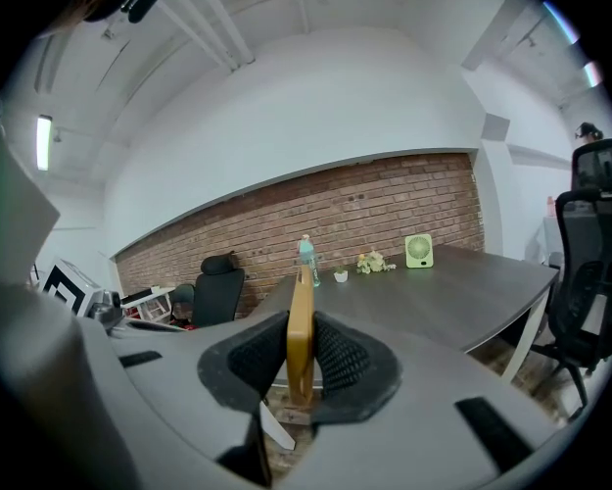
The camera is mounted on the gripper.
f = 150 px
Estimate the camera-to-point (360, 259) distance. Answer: Looks like 81.9 cm.
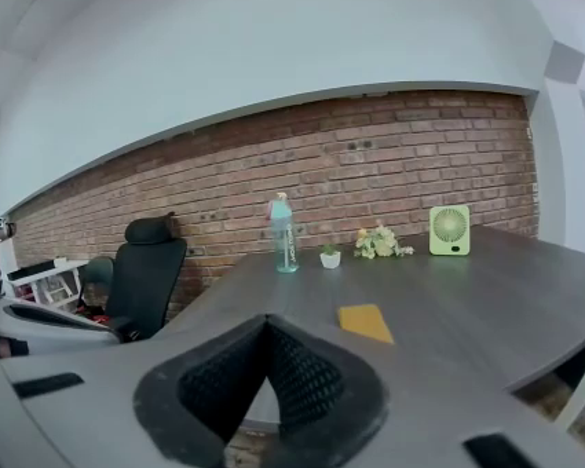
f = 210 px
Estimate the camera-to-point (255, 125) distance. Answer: Looks like 92.2 cm.
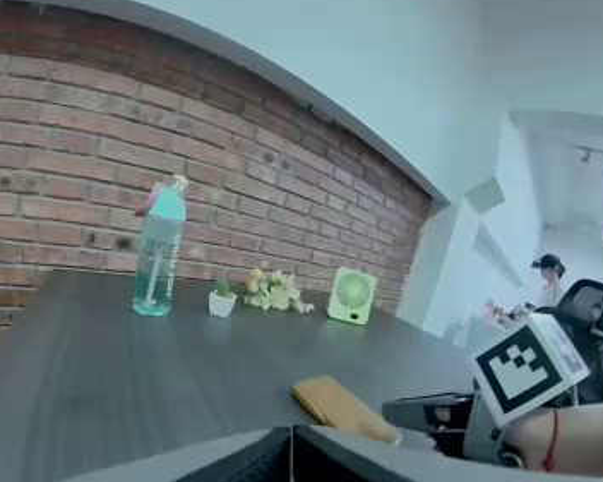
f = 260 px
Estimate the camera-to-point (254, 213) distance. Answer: Looks like 89.3 cm.
